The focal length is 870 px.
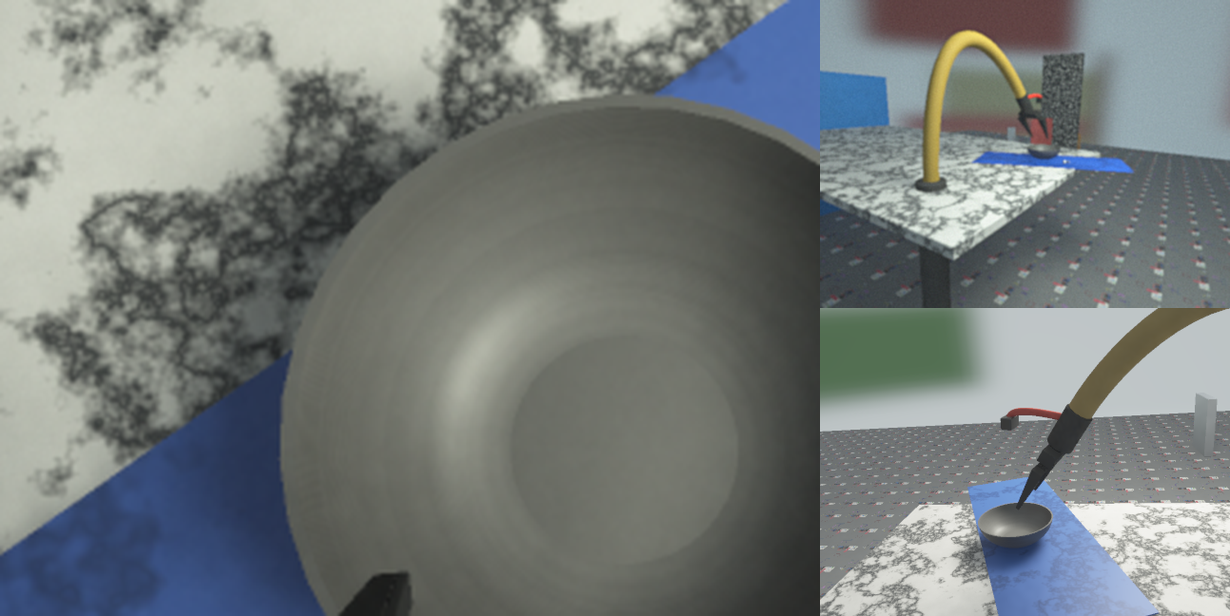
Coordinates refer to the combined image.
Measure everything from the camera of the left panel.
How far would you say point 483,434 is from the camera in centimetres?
24.4

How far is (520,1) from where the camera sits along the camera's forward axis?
0.279 meters

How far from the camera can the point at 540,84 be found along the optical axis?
27.2cm

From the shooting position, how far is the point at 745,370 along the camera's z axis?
0.768ft

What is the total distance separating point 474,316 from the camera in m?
0.244

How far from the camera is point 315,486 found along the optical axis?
21.0 cm

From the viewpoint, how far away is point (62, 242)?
285mm

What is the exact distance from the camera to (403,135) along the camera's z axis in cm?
27.5

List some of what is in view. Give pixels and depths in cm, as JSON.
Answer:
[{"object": "bowl", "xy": [632, 440], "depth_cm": 23.6}]
